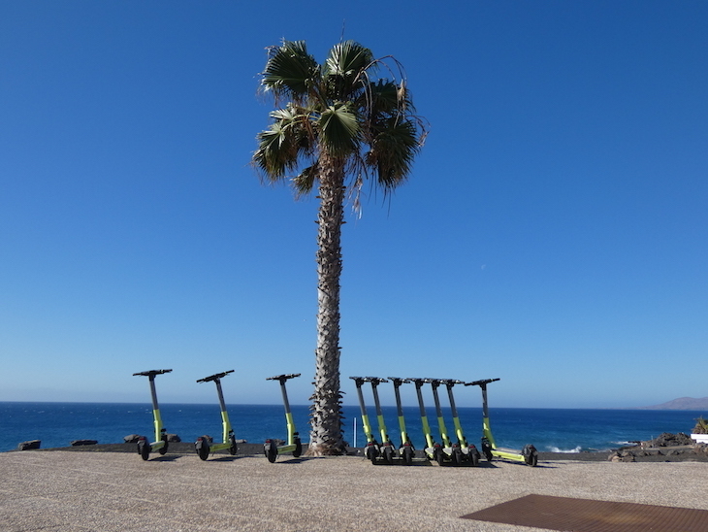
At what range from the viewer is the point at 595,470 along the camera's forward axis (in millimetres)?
9906

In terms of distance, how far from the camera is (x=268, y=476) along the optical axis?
8.46 m

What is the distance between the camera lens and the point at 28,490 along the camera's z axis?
7008 millimetres

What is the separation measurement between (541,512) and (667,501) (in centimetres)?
209

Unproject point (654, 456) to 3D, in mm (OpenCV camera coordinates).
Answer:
(8713, 5532, 14969)

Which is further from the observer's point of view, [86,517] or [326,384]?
[326,384]

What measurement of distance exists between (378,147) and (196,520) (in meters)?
10.1

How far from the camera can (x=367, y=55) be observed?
13250 mm

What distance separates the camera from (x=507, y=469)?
9.73 m

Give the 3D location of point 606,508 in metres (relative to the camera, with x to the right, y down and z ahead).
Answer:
(3.06, 2.93, 6.25)

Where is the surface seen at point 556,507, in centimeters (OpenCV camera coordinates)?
(246, 293, 626)

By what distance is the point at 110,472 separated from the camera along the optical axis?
29.2ft

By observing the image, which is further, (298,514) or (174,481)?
(174,481)

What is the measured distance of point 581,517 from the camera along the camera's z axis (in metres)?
5.71

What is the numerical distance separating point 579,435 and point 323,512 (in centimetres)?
7713

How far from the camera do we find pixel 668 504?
6543 mm

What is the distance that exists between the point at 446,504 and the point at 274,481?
2.90 metres

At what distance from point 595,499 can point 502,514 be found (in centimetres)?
188

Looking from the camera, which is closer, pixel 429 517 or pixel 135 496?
pixel 429 517

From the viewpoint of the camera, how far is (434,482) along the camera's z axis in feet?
26.2

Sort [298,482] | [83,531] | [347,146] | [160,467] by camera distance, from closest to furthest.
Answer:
[83,531]
[298,482]
[160,467]
[347,146]

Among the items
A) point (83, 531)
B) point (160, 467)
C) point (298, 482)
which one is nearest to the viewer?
point (83, 531)

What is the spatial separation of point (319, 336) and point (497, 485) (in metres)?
5.70
